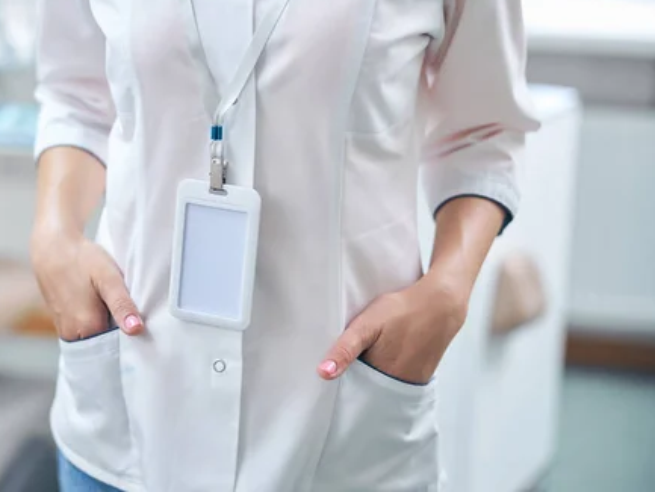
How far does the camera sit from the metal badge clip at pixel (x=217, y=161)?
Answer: roughly 139.1 cm
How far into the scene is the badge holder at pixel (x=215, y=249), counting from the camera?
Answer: roughly 141.5 cm
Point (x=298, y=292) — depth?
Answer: roughly 142.8 cm
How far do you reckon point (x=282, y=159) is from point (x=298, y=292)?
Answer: roughly 10.7 cm
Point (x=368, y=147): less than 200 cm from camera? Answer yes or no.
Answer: yes
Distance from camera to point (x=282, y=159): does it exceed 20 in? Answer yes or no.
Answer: yes
